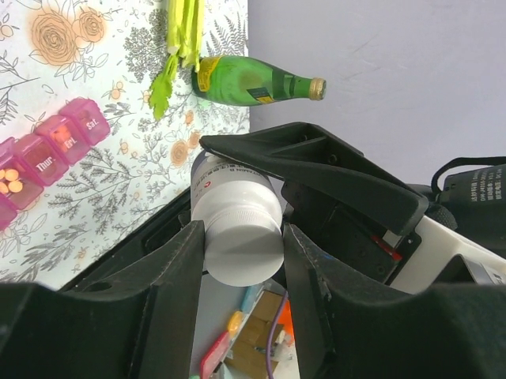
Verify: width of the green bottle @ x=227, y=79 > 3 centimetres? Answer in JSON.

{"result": true}

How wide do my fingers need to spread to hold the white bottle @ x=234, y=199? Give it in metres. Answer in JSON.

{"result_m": 0.042}

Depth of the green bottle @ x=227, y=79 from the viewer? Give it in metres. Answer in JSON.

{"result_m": 0.418}

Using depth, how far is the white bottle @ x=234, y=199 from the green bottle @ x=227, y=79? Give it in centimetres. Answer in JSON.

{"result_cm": 30.6}

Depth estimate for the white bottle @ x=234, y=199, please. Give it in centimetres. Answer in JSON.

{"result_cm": 15.5}

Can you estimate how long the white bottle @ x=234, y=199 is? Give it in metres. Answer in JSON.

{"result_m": 0.066}

